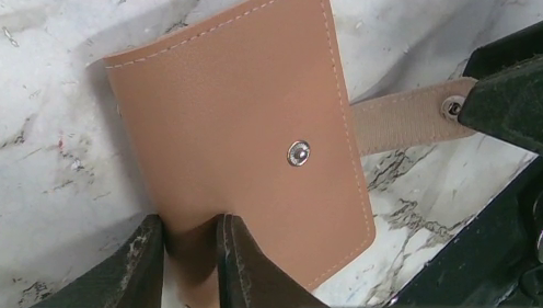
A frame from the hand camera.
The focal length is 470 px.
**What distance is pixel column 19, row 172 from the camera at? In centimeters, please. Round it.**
12 centimeters

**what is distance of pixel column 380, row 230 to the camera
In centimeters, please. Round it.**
22 centimeters

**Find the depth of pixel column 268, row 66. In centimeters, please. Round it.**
14 centimeters

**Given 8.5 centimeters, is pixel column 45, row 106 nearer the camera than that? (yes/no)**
no

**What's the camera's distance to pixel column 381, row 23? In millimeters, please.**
189 millimeters

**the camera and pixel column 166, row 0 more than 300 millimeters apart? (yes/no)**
no

